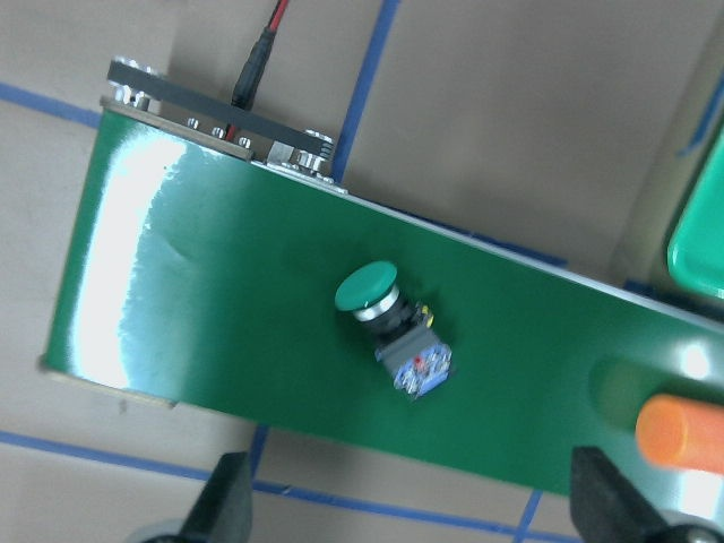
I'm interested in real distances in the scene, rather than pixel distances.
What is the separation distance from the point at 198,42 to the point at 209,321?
17.7 cm

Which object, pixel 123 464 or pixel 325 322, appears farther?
pixel 123 464

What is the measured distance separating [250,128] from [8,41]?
0.551ft

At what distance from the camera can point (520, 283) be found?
0.320 m

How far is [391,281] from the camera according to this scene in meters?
0.298

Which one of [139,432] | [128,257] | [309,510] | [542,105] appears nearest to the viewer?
[128,257]

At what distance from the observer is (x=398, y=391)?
0.328 metres

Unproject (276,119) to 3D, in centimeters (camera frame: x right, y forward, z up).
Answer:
(-5.9, 34.9, 10.3)

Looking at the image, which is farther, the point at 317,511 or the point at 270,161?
the point at 317,511

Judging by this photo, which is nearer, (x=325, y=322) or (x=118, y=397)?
(x=325, y=322)

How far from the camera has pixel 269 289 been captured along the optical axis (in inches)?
11.92

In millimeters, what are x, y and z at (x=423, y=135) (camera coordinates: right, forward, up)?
(40, 363, 96)

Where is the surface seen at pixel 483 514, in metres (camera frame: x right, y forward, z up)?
(0.102, 0.450, -0.207)

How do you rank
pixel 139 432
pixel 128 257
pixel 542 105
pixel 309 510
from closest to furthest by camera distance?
pixel 128 257, pixel 542 105, pixel 139 432, pixel 309 510

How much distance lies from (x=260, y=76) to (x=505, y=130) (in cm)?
17.1

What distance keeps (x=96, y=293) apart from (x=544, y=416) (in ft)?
0.936

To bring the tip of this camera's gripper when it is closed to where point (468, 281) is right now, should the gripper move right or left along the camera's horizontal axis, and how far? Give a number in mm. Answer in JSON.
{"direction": "right", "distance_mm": 50}

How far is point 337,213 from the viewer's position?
296 mm

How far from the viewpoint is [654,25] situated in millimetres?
362

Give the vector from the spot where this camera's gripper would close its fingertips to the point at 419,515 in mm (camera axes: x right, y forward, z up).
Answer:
(33, 283, -147)

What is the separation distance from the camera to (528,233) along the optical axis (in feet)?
1.283

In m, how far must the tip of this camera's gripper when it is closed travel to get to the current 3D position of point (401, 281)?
0.160

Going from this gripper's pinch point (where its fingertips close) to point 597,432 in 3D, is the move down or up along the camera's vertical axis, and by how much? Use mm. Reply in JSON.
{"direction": "down", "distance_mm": 50}

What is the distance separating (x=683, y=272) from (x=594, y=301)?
107 mm

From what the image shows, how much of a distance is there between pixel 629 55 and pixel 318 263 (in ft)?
0.868

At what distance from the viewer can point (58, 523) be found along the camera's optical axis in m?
0.409

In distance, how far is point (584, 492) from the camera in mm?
136
